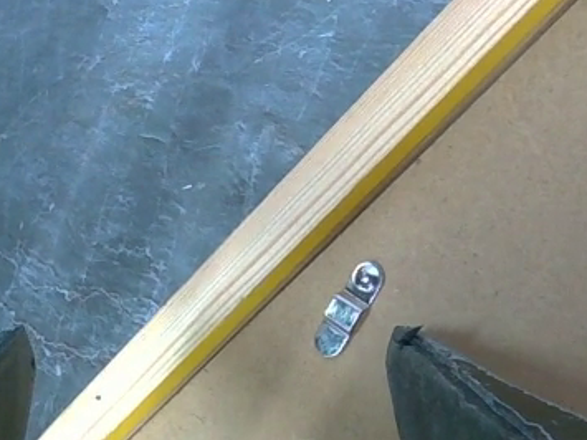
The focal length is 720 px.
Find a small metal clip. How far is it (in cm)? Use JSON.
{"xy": [349, 303], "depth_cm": 16.6}
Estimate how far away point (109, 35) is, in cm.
23.8
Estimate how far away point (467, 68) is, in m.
0.150
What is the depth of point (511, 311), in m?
0.150
